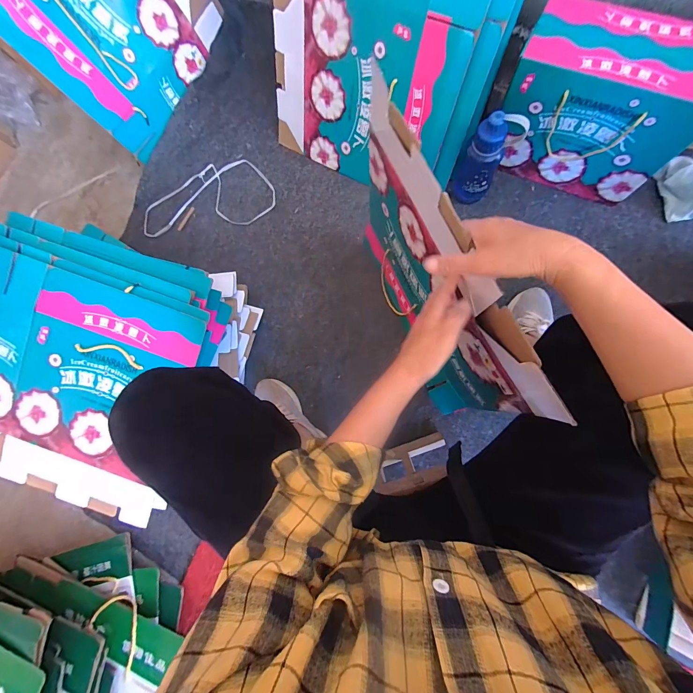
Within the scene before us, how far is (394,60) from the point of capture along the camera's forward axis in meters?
0.615

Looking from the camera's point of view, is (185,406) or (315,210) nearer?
(185,406)

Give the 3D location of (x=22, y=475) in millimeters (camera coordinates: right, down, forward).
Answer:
(-675, 270, 651)

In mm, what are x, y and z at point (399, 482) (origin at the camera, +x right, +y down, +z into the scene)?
(92, 235, 541)

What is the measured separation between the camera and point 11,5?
611 millimetres

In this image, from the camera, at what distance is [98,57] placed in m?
0.734

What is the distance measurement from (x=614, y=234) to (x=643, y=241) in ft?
0.211

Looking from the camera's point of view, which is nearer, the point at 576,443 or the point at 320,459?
the point at 320,459

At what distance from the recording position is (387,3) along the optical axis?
0.563 m

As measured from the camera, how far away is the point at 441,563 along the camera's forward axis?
26.1 cm

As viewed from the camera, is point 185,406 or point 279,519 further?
point 185,406

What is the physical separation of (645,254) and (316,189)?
32.48 inches

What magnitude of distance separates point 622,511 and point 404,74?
0.789 metres

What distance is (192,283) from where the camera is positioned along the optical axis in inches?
25.53

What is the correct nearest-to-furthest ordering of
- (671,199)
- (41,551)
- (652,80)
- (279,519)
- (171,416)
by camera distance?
1. (279,519)
2. (171,416)
3. (652,80)
4. (671,199)
5. (41,551)

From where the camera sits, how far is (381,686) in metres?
0.180

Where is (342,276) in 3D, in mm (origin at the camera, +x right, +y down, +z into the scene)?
(-9, -185, 819)

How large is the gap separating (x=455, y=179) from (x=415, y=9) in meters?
0.323

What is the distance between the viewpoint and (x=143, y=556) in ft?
2.461

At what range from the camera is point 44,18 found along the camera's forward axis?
2.130 ft

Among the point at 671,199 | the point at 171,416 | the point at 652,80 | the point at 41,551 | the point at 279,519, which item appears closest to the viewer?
the point at 279,519

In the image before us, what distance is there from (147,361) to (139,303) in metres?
0.114

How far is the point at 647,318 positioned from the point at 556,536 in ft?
0.836
